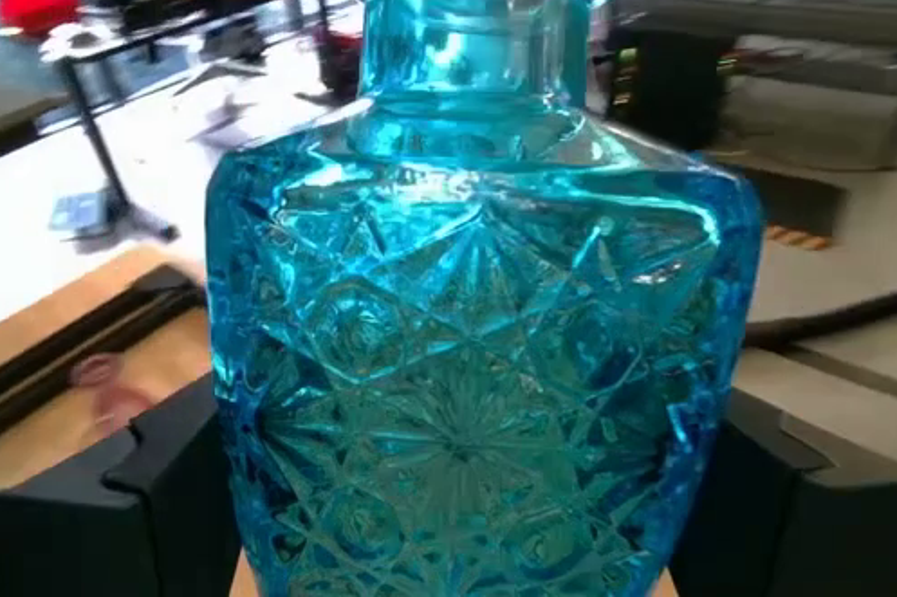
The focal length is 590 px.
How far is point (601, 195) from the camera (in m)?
0.07
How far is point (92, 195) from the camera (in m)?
2.69
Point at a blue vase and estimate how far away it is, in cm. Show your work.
Pixel: (484, 260)
Edges: (210, 272), (753, 272)
Size in the image = 753 − 210 = 543 px
Physical size ≈ 6.7 cm
Depth = focal length × physical size ÷ size in the image = 590 × 6.7 ÷ 543 = 7.3 cm
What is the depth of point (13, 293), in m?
2.21
